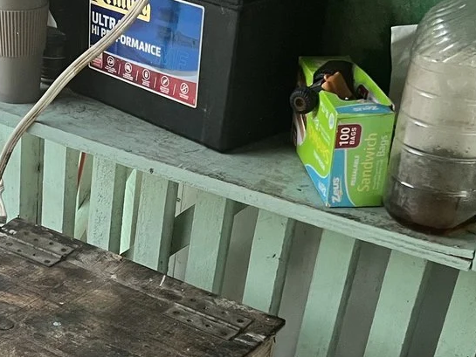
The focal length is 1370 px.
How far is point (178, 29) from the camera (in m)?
1.612
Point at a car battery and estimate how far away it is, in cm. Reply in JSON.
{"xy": [197, 30], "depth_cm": 159.0}
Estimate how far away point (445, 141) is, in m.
1.461
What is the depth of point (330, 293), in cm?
177.8
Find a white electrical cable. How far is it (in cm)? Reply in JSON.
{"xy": [80, 66], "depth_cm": 158.6}
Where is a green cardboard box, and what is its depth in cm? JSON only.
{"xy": [347, 141], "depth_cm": 149.0}
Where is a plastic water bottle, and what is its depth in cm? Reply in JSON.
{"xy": [459, 100], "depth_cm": 145.5}
